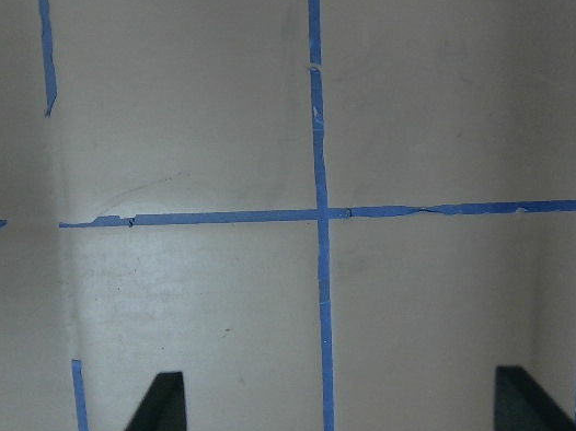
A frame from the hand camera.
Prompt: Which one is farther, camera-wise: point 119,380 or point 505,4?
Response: point 119,380

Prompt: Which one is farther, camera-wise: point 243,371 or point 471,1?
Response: point 243,371

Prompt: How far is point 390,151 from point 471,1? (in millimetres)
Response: 144 mm

